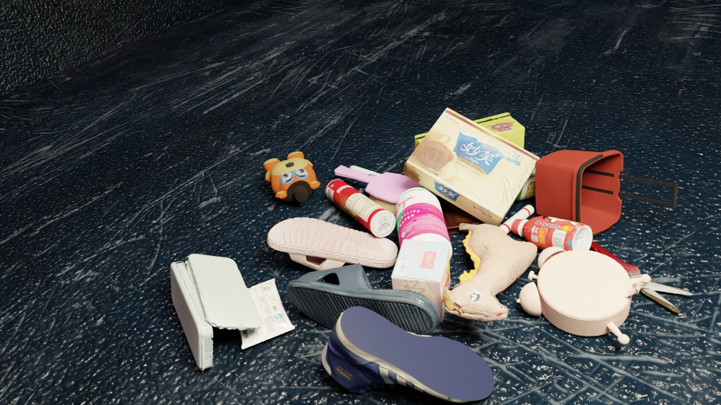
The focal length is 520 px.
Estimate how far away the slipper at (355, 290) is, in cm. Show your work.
Opposite edges: (286, 291), (432, 302)
Actual size across the view ~ 22.7 cm
Apparent size = sqrt((432 - 286)**2 + (302 - 291)**2) = 146 px
Depth = focal length * actual size / apparent size = 520 * 22.7 / 146 = 80.8 cm
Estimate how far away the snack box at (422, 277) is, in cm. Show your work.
Opposite edges: (439, 242), (440, 322)
Actual size across the view ~ 13.0 cm
Apparent size = sqrt((440 - 439)**2 + (322 - 242)**2) = 80 px
Depth = focal length * actual size / apparent size = 520 * 13.0 / 80 = 84.5 cm
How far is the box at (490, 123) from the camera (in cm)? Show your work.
Opposite edges: (415, 135), (533, 196)
Actual size across the view ~ 28.5 cm
Apparent size = sqrt((533 - 415)**2 + (196 - 135)**2) = 133 px
Depth = focal length * actual size / apparent size = 520 * 28.5 / 133 = 111.4 cm
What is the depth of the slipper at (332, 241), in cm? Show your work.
Opposite edges: (268, 231), (393, 265)
Actual size across the view ~ 23.9 cm
Apparent size = sqrt((393 - 268)**2 + (265 - 231)**2) = 130 px
Depth = focal length * actual size / apparent size = 520 * 23.9 / 130 = 95.6 cm
